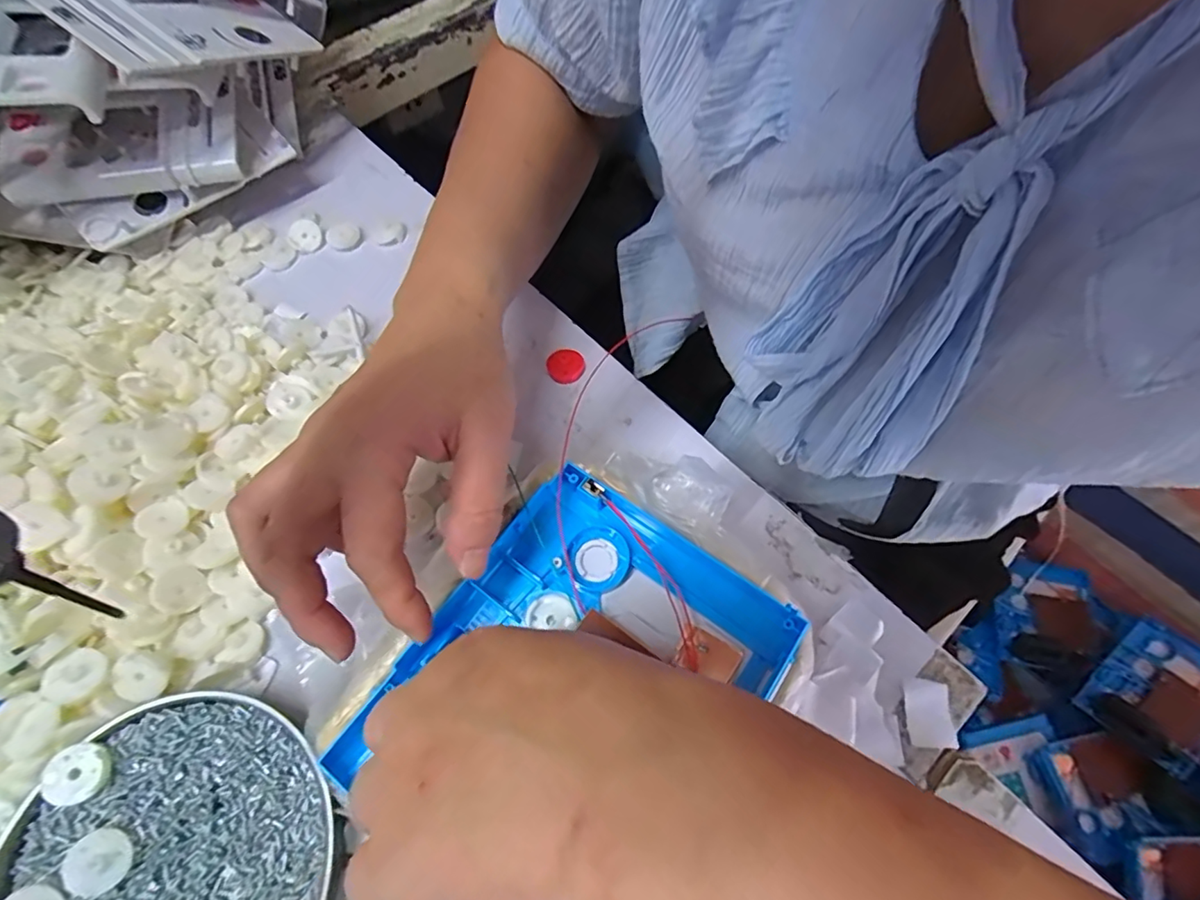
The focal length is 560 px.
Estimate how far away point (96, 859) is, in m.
0.223
